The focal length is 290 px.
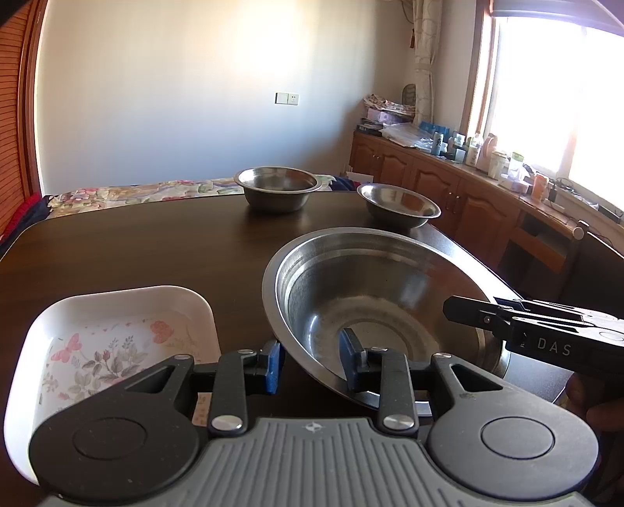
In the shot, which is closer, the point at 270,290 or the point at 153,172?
the point at 270,290

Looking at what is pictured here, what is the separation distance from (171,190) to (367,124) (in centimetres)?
155.6

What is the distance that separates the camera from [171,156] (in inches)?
68.58

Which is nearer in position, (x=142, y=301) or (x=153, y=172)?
(x=142, y=301)

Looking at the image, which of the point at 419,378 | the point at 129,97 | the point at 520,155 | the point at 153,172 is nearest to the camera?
the point at 419,378

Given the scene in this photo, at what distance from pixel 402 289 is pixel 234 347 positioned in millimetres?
142

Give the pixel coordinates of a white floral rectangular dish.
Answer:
(117, 335)

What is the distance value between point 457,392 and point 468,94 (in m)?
2.062

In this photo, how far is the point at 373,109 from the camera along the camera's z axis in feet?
6.215

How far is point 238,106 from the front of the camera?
1730 mm

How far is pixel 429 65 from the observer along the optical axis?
157.2 centimetres

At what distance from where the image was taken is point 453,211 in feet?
4.488

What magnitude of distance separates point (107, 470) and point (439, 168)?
1.659 m

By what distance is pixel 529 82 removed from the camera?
1.124m

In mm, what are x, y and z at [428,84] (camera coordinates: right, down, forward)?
(807, -1350, 1654)

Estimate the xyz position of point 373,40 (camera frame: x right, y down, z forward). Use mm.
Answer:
(456, -1818, 1709)

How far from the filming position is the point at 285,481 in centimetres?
4.3

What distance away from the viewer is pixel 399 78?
1.960 m

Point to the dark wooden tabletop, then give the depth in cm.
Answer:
(137, 250), 28.7 cm
